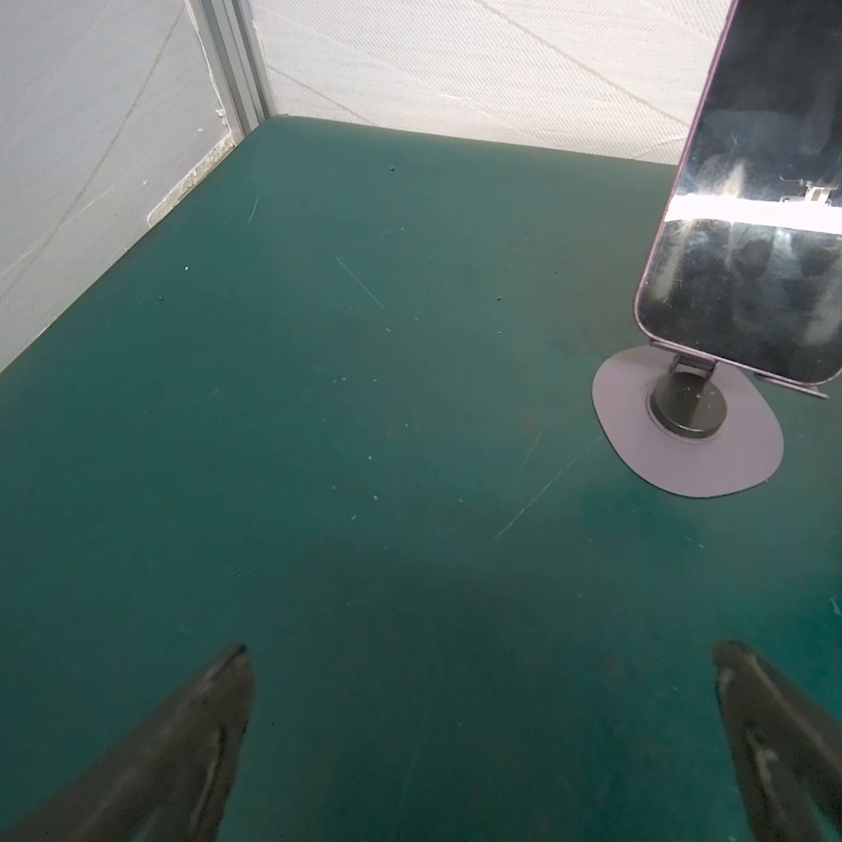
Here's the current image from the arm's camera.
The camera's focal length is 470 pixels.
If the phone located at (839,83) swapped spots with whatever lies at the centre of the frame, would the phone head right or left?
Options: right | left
left
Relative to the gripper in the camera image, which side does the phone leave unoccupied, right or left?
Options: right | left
left
